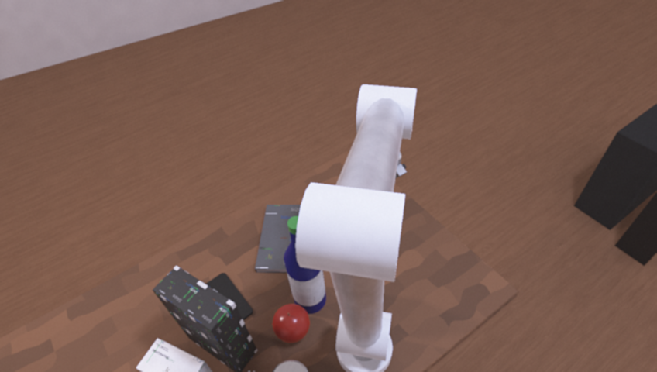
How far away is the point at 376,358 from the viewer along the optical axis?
0.806 meters

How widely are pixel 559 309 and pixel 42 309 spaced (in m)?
2.345

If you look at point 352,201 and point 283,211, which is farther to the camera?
point 283,211

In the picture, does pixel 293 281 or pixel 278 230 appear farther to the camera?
pixel 278 230

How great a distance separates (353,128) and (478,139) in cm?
77.2

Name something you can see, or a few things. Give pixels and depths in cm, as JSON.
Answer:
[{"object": "bottle", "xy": [304, 277], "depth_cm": 85.2}, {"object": "box", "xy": [207, 318], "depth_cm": 73.8}]

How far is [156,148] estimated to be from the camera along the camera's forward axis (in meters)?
2.688

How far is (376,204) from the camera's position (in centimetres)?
40.2

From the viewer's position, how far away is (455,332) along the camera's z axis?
0.925 meters

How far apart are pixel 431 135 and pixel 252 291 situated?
188.7cm

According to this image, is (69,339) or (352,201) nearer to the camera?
(352,201)

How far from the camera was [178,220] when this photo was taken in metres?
2.278

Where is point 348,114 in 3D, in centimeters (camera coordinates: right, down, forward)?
(13.2, -47.9, 280.5)

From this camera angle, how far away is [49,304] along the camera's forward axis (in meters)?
1.980

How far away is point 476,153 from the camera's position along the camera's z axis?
2.489m

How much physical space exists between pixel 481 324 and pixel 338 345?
35.5cm

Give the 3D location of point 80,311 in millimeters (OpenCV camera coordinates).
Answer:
(-598, 302, 1014)

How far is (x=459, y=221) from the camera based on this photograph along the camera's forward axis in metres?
2.165
